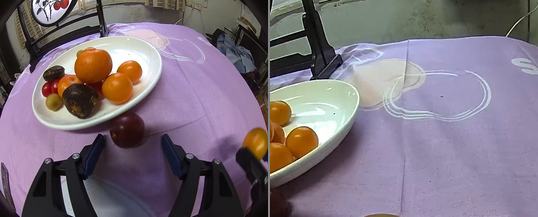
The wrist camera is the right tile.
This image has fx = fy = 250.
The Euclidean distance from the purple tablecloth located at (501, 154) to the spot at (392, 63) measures 28cm.
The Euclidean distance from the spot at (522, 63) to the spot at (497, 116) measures 19cm.
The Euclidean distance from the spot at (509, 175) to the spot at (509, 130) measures 7cm.
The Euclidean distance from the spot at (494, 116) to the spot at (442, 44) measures 28cm.
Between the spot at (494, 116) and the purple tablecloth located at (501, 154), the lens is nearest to the purple tablecloth located at (501, 154).
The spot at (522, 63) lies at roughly 41cm from the camera.
